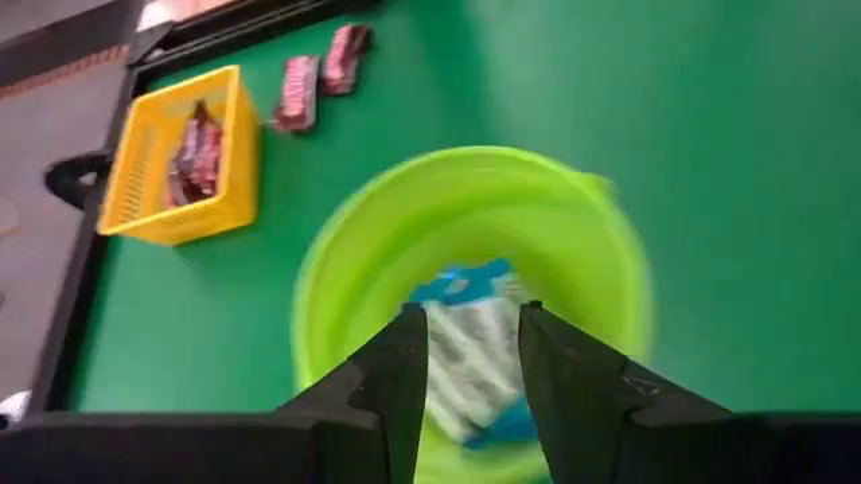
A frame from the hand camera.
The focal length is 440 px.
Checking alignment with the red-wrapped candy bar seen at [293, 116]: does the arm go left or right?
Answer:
left
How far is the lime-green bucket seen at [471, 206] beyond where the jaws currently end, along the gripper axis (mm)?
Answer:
about 142 mm
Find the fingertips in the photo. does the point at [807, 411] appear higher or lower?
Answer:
lower
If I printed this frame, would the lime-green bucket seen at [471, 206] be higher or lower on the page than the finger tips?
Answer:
higher
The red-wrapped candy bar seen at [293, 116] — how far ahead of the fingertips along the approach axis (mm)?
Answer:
about 314 mm
